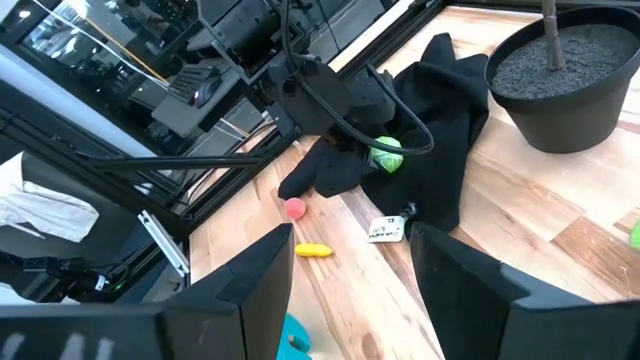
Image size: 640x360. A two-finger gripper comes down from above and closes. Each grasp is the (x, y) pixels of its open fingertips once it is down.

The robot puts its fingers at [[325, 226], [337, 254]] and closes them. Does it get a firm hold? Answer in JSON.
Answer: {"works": false, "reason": "slips"}

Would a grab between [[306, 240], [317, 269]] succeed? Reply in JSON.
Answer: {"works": true}

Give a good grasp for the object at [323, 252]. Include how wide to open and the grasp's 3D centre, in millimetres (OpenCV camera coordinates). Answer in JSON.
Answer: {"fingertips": [[315, 264], [322, 241]], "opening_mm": 36, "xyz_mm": [-10, 99, 449]}

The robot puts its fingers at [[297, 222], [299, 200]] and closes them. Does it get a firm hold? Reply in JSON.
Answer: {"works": true}

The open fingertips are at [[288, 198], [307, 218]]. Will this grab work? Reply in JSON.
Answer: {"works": false, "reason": "blocked"}

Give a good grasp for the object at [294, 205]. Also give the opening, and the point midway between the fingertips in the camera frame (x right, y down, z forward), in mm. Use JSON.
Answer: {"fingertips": [[293, 228], [300, 195]], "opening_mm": 64, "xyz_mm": [-47, 50, 527]}

